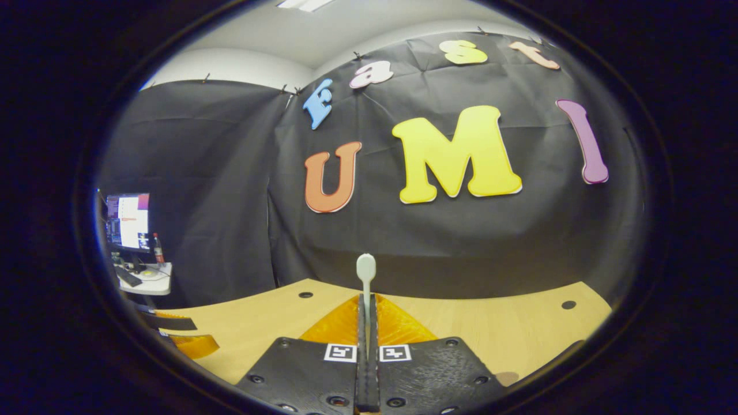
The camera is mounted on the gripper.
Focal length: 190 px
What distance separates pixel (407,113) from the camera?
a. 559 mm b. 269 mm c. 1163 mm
a
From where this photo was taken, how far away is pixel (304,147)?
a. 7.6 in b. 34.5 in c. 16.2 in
b
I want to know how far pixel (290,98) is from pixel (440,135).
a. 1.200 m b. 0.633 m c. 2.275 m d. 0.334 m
a
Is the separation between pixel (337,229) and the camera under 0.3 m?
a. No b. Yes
a
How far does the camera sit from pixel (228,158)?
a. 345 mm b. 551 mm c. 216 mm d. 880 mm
d
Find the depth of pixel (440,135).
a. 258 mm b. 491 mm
b
